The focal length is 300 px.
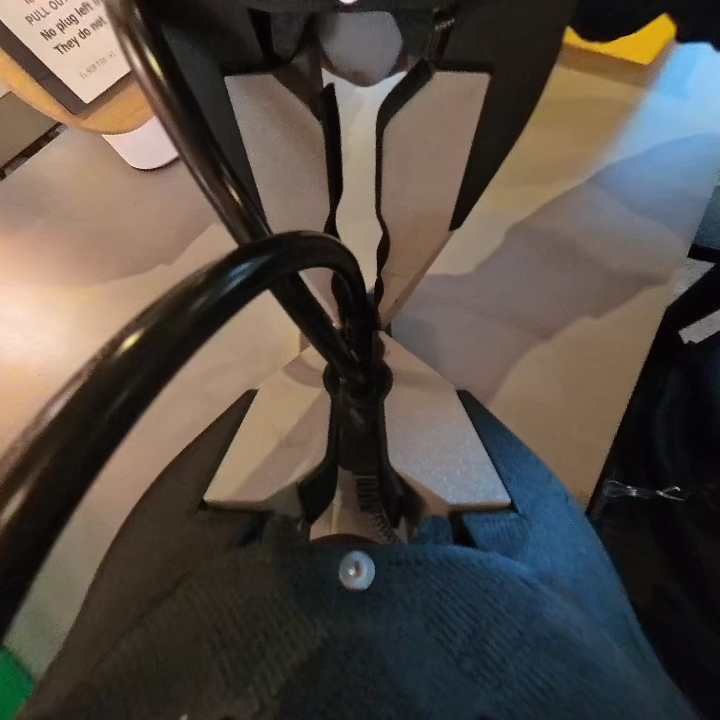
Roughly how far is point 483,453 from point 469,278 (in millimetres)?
221

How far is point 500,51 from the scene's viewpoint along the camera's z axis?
0.239ft

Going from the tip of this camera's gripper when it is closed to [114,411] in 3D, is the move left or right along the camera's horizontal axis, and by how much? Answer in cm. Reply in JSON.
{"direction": "left", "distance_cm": 3.4}

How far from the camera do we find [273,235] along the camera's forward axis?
0.065 m

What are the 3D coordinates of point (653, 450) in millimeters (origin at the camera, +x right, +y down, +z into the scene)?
(248, 77, 255)

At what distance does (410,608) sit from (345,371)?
0.071 m

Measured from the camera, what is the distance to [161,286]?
27.7 cm

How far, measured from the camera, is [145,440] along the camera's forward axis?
23.3 cm

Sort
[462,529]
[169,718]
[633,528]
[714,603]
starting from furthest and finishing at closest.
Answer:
[633,528] → [714,603] → [462,529] → [169,718]

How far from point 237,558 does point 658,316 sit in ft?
1.087

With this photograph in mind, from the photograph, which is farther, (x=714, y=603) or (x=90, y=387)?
(x=714, y=603)

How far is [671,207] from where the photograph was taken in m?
0.275

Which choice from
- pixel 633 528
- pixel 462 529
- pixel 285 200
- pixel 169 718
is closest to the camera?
pixel 169 718

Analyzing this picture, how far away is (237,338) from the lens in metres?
0.257

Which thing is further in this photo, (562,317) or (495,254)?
(495,254)

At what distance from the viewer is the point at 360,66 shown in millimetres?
90

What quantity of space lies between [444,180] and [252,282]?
0.242 ft

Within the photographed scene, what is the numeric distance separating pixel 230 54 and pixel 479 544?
12.4 centimetres

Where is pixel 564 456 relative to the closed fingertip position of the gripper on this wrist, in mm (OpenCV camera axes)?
(146, 83, 62)

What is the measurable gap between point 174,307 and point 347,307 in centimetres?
8.0

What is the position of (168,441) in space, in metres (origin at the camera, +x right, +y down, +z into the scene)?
(-0.148, 0.063, 0.232)

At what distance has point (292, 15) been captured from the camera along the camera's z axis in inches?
2.75

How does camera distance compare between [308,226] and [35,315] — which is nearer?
[308,226]

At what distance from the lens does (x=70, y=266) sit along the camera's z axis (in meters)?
0.289

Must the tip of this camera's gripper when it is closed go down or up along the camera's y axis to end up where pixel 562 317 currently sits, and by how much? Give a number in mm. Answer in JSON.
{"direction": "up", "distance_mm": 21}

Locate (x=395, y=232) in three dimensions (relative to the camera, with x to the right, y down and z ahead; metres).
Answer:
(0.013, -0.047, 0.110)

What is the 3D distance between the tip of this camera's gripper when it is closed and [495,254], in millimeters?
186
